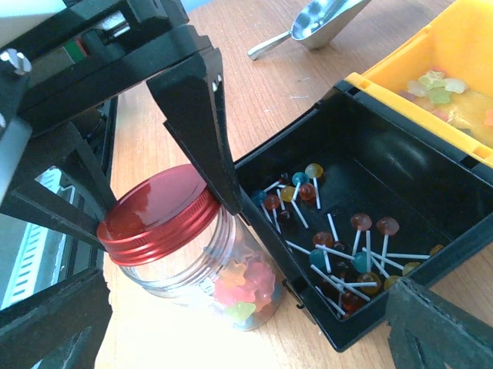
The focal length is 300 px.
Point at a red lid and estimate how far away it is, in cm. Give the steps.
Pixel: (162, 214)
Endpoints: (107, 250), (206, 185)
Size in pixels = sqrt((206 - 107)^2 + (250 - 185)^2) = 118 px
Real size: about 5.4 cm
Depth = focal length * real size / size in pixels = 300 * 5.4 / 118 = 13.7 cm
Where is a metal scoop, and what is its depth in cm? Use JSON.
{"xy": [322, 18], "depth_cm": 36.9}
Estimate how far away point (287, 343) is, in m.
0.213
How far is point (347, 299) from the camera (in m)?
0.204
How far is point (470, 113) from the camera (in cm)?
25.6
